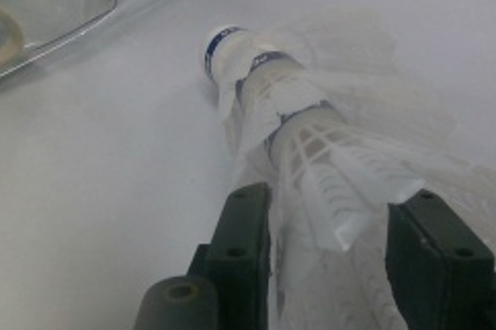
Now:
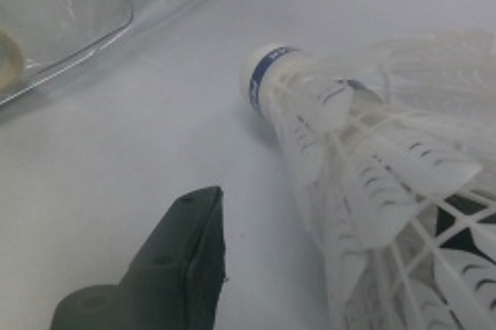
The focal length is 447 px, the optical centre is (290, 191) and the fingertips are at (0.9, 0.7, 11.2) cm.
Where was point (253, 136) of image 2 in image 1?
[209, 103]
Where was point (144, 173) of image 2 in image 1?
[119, 133]
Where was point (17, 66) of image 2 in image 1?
[18, 44]
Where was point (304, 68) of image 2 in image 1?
[246, 43]
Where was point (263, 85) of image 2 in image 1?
[214, 57]
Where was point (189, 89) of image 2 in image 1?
[161, 64]
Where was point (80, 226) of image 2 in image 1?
[64, 174]
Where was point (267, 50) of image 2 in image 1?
[220, 29]
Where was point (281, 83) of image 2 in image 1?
[229, 55]
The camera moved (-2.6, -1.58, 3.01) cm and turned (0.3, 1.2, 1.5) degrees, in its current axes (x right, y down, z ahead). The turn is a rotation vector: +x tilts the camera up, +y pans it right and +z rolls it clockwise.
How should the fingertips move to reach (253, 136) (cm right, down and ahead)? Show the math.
Same point in image 1: (209, 103)
Lens distortion: small
Without the rotation = (209, 103) rotated by (-0.3, -1.2, -1.5) degrees = (197, 107)
Disparity in x = 197 - 253 = -56 px
Pixels from centre = 197 - 290 = -93 px
Depth = (focal length * move right - pixels from centre * move ahead) / disparity = (447 * (-2.6) - (-93) * 3.01) / (-56) = (-1162.2 - (-279.93)) / (-56) = -882.27 / (-56) = 15.8 cm
Right of the camera = (x - centre x) * depth / focal length = (253 - 290) * 15.8 / 447 = -1.3 cm
Down from the camera = (y - centre y) * depth / focal length = (136 - 191) * 15.8 / 447 = -1.9 cm
From the fingertips = (right, down, depth) - fingertips = (-1.3, -1.9, 15.8) - (0.9, 0.7, 11.2) = (-2.2, -2.6, 4.6) cm
Between the fingers? no
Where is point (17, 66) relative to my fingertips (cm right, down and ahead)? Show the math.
Same point in image 1: (18, 44)
Lens distortion: small, but the point shifts too little to triangulate reliably
Depth ≈ 17.9 cm
Right of the camera = (x - centre x) * depth / focal length = (17 - 290) * 17.9 / 447 = -10.9 cm
Down from the camera = (y - centre y) * depth / focal length = (66 - 191) * 17.9 / 447 = -5.0 cm
From the fingertips = (right, down, depth) - fingertips = (-10.9, -5.0, 17.9) - (0.9, 0.7, 11.2) = (-11.8, -5.7, 6.7) cm
Between the fingers? no
